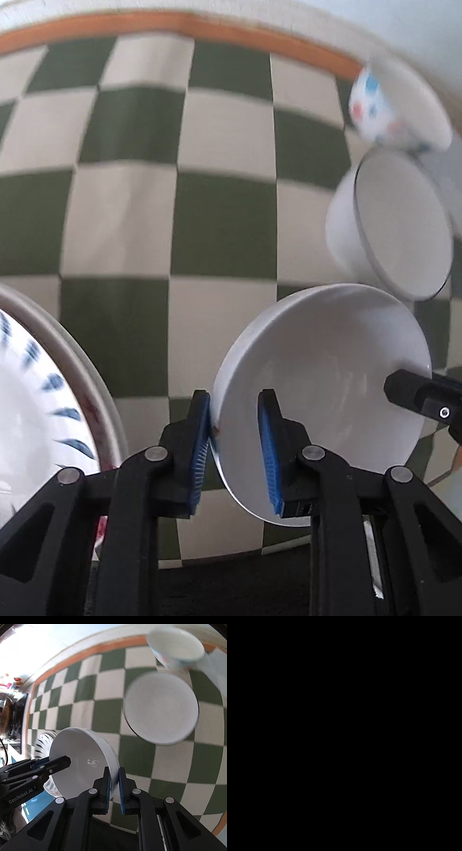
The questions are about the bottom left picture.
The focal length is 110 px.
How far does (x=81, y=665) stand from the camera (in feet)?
0.936

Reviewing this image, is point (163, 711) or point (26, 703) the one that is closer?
point (163, 711)

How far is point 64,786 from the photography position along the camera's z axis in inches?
6.07

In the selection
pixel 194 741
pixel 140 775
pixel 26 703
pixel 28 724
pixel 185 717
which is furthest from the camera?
pixel 26 703

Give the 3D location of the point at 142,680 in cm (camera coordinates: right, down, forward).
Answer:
(4.5, -9.2, 15.1)

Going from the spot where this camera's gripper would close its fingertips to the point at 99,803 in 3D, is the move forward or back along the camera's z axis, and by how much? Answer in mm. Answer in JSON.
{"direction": "back", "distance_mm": 63}

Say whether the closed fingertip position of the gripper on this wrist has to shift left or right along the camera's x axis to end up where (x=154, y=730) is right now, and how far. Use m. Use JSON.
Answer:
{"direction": "right", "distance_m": 0.056}

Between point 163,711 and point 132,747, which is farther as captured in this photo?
point 132,747

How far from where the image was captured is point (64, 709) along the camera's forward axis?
0.990ft

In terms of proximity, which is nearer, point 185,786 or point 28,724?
point 185,786

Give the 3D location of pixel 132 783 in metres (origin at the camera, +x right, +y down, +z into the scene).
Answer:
(0.017, 0.039, 0.086)

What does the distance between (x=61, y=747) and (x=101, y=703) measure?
0.472 feet

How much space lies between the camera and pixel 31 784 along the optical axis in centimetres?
8.4

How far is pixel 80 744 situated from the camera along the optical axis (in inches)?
6.23

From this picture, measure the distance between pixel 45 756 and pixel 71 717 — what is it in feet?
0.546

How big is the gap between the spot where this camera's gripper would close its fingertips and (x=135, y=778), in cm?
10.0

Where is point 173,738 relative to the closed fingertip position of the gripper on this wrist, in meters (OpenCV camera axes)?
(0.078, -0.041, 0.003)

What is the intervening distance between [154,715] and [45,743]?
0.322 meters

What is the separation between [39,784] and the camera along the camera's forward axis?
0.308ft

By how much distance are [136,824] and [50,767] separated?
237mm

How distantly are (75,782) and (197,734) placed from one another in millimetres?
242

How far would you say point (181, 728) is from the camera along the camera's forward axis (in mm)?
129

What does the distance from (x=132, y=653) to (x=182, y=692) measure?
186 millimetres

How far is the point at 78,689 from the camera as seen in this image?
0.282 meters

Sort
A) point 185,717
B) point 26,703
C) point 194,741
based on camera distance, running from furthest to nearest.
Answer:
1. point 26,703
2. point 194,741
3. point 185,717

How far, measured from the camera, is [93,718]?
0.255 metres

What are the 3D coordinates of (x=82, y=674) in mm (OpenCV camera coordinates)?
(-95, -192, 280)
